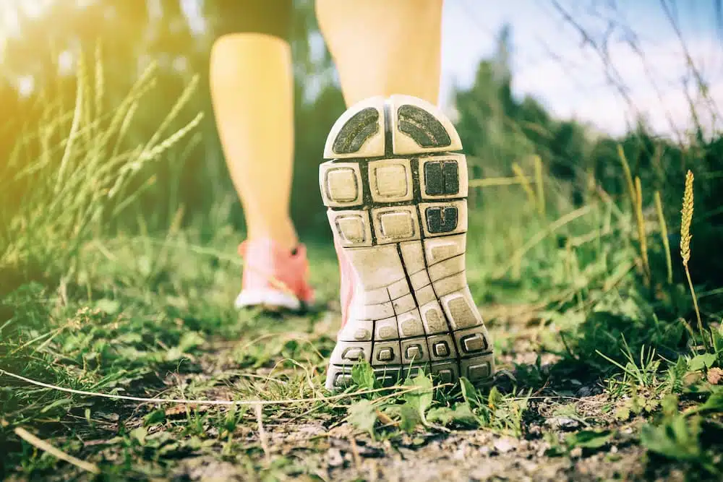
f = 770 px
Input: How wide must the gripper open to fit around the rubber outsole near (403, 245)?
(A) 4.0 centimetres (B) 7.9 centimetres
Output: (B) 7.9 centimetres
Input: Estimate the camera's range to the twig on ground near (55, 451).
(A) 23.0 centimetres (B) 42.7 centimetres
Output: (B) 42.7 centimetres
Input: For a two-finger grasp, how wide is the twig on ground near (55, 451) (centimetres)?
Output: 0.4 centimetres.
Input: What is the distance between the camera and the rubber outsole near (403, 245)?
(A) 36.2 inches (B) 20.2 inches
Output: (B) 20.2 inches
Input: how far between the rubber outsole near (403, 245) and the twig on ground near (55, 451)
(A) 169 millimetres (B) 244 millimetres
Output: (B) 244 millimetres
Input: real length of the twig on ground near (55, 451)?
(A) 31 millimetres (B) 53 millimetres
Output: (B) 53 millimetres
